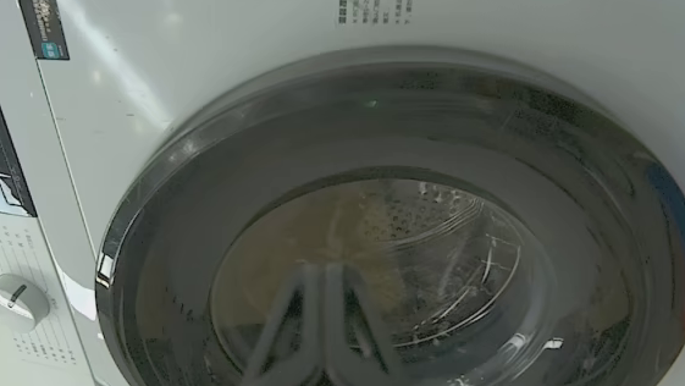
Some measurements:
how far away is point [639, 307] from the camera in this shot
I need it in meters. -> 0.47 m
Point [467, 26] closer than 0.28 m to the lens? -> No
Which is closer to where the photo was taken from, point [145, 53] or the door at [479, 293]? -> Point [145, 53]
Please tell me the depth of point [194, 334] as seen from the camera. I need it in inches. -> 21 in
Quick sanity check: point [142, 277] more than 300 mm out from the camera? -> Yes
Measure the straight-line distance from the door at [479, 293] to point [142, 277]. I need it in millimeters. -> 306 mm
